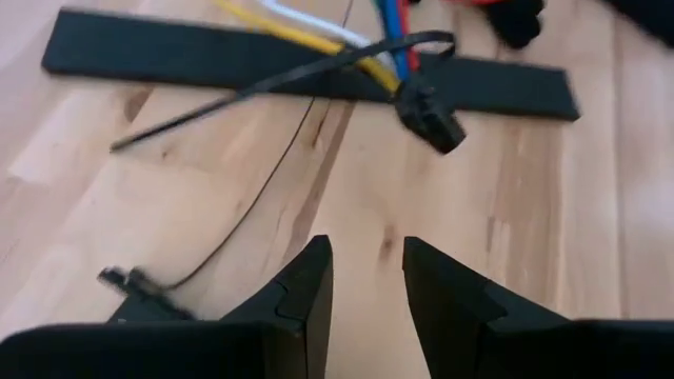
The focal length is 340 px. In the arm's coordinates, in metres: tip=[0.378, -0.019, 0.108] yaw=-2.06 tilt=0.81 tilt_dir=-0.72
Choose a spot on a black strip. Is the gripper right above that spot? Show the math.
Black strip: at (111, 46)
Going straight down, the gripper lands at: (317, 297)
Gap right in the picture ≈ -0.147 m
Gap up in the picture ≈ 0.157 m
Picture right, in the arm's axes = (cos(yaw), sin(yaw)) = (cos(-2.06), sin(-2.06)) = (-0.470, -0.883)
Picture up, in the arm's axes = (-sin(yaw), cos(yaw)) = (0.883, -0.470)
Move = gap right × picture right + gap up × picture up = -0.147 × (-0.470, -0.883) + 0.157 × (0.883, -0.470) = (0.208, 0.056) m
Goal = tip + move = (0.378, -0.019) + (0.208, 0.056) = (0.586, 0.037) m
Distance to move = √(0.208² + 0.056²) = 0.215 m
Lined up (within 0.02 m)? 0.215 ≥ 0.02, so no
